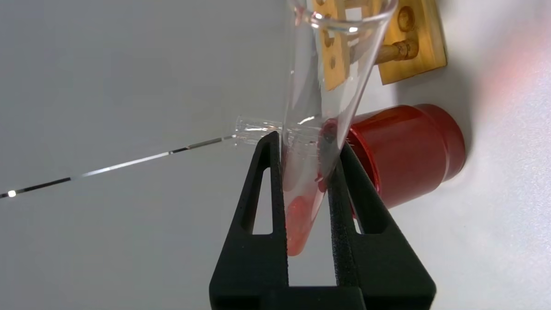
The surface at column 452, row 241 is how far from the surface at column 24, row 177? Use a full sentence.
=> A straight line from the surface at column 24, row 177 to the surface at column 452, row 241 would be 46.3cm long.
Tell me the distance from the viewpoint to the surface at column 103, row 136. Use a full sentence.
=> The distance from the camera to the surface at column 103, row 136 is 36.5cm.
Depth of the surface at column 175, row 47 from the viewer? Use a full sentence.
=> The surface at column 175, row 47 lies at roughly 38.2cm from the camera.
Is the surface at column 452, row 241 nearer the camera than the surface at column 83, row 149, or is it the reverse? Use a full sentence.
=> When the surface at column 452, row 241 and the surface at column 83, row 149 are compared by distance to the camera, the closer is the surface at column 452, row 241.
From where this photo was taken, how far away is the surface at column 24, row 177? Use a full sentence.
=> The photo places the surface at column 24, row 177 at a depth of 34.4cm.
